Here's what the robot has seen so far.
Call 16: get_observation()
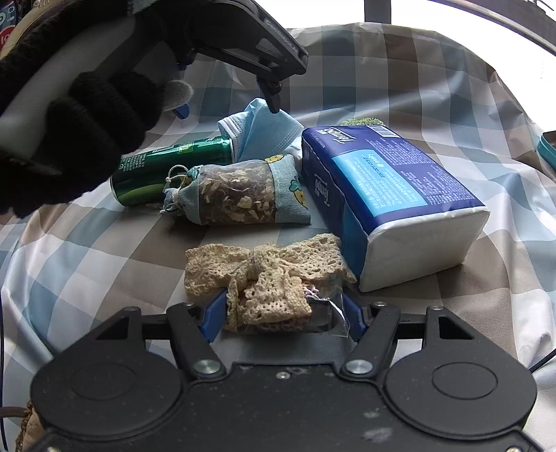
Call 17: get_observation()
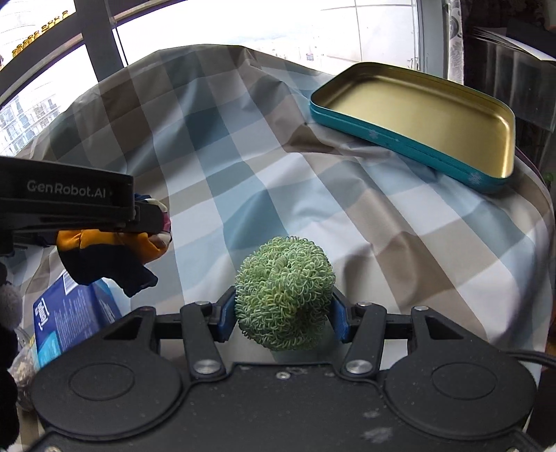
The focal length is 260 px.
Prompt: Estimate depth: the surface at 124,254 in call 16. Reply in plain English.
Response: I'd estimate 206 mm.

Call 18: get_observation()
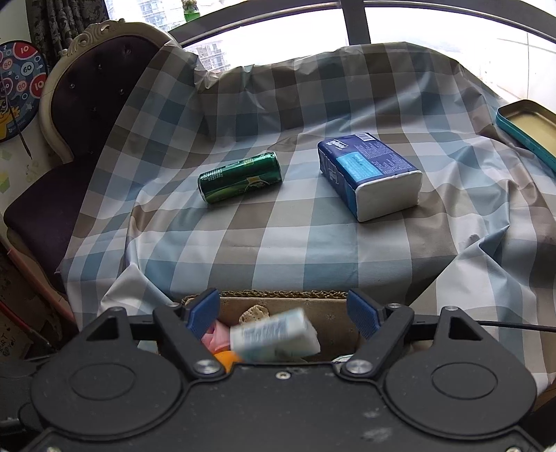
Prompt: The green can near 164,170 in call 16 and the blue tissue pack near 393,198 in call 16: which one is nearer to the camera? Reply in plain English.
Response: Should be the blue tissue pack.

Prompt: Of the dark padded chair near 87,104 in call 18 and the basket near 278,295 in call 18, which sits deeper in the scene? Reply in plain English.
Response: My answer is the dark padded chair.

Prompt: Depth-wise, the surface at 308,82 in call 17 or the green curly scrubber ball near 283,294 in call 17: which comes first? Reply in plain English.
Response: Pretty sure it's the green curly scrubber ball near 283,294 in call 17.

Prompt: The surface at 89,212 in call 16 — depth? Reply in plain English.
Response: Close to 265 mm.

